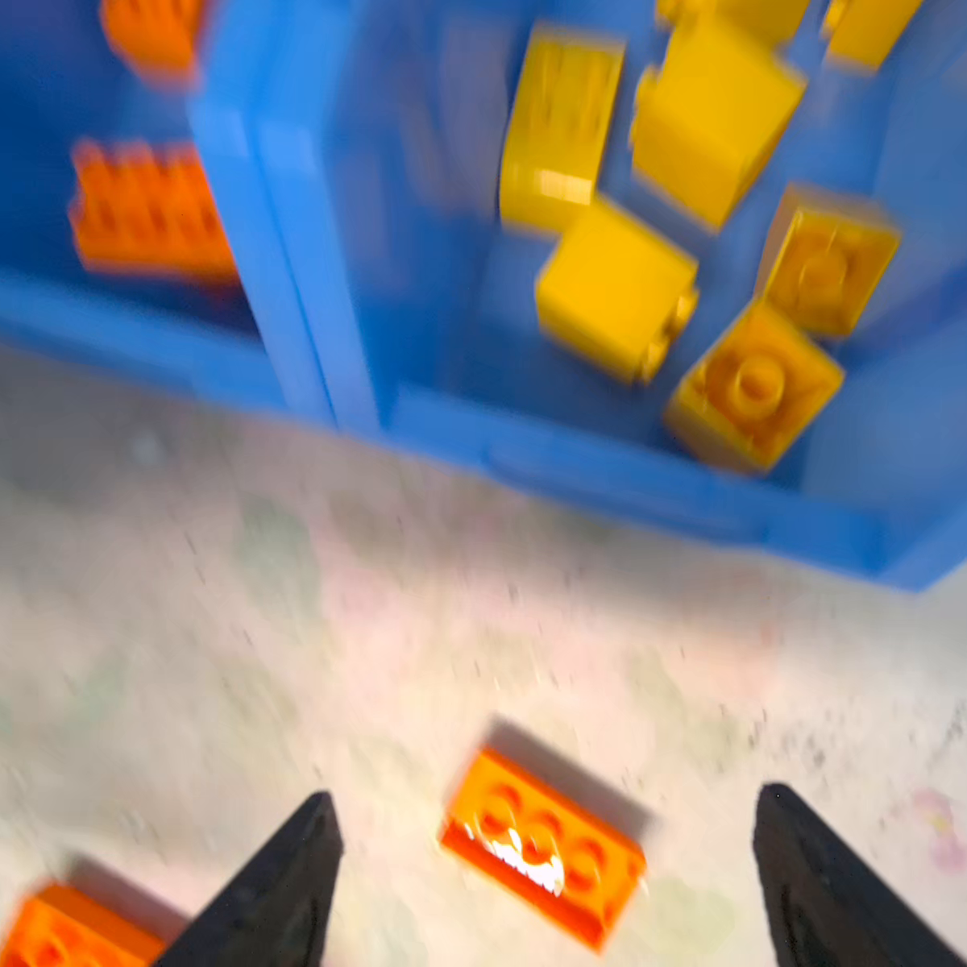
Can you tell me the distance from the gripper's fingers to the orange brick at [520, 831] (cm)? 10.3 centimetres
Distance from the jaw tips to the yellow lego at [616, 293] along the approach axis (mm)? 114 millimetres
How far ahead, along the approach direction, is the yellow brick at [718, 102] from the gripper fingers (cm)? 14.2 centimetres
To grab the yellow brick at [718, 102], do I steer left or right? Right
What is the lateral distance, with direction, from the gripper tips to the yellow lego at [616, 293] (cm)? Right by 2.5 centimetres
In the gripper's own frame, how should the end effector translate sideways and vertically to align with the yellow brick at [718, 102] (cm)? Right by 5.6 centimetres / up by 11.5 centimetres
